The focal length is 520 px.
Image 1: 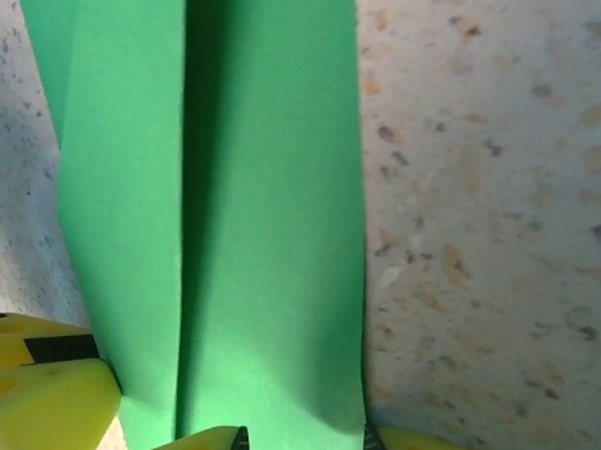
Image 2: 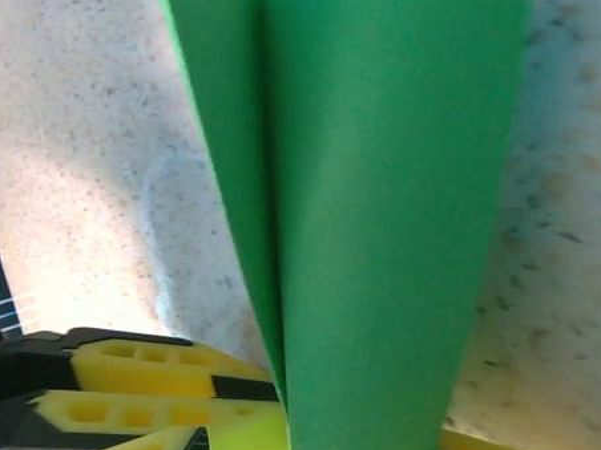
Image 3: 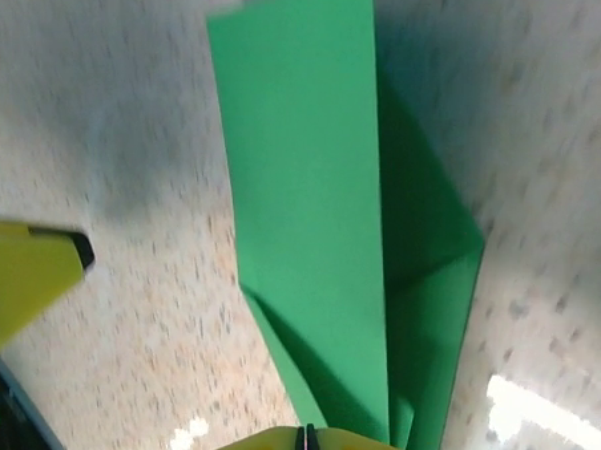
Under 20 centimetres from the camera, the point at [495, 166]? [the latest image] yes
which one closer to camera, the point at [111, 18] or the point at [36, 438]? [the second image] the point at [36, 438]
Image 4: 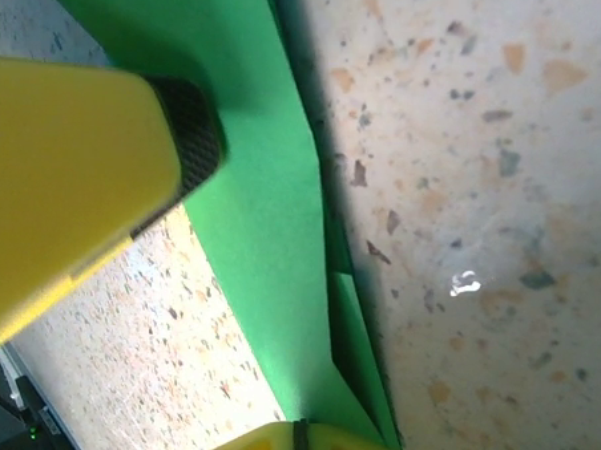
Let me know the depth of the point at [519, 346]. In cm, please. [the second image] 8.6 centimetres
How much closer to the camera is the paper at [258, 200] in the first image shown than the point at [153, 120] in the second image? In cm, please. 8.3 centimetres
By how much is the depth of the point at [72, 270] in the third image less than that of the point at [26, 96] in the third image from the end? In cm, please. 13.5 centimetres
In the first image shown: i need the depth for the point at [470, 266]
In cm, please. 6.8 centimetres
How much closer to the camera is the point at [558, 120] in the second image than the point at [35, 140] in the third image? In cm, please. 26.3 centimetres
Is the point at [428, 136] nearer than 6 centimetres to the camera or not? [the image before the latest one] no
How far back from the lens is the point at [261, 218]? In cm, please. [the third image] 16.7 centimetres
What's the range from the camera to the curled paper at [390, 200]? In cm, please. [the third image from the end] 6.1 centimetres
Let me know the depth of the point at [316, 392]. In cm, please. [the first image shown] 9.6 centimetres
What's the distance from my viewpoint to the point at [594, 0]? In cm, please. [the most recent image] 4.0 centimetres
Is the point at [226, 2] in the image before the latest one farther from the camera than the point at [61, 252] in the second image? no
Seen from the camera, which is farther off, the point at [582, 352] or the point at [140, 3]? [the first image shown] the point at [140, 3]
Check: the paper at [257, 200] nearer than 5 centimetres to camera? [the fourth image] no
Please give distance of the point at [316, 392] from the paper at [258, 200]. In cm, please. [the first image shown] 3.8 centimetres
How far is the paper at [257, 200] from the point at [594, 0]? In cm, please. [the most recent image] 5.1 centimetres
